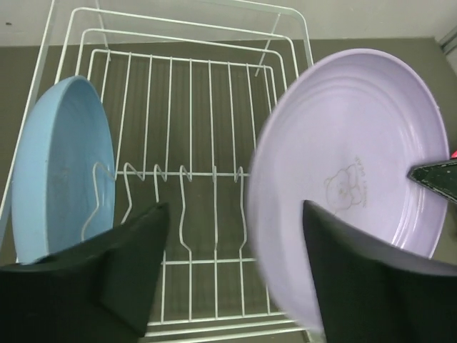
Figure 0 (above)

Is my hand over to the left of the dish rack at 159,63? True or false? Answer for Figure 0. False
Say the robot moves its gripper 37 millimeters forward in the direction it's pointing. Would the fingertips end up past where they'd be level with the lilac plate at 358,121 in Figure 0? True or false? False
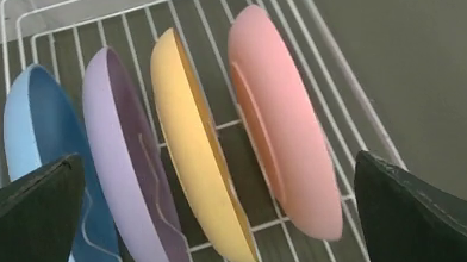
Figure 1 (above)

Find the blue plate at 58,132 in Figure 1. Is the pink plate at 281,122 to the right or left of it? Right
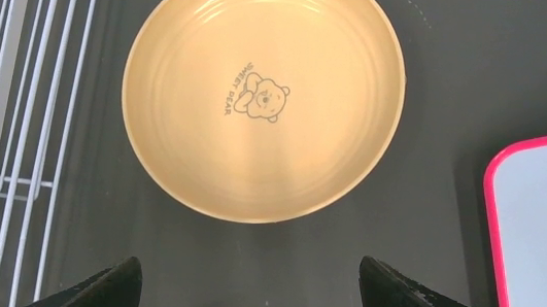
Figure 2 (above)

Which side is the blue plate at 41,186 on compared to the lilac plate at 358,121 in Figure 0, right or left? Left
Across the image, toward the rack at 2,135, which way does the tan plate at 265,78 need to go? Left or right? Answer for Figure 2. Left
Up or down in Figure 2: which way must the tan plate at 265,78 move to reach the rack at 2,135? Down
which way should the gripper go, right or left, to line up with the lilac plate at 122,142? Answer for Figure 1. Left
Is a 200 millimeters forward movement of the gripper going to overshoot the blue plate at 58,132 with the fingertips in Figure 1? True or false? True
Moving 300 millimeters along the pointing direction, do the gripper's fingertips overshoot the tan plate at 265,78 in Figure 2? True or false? True
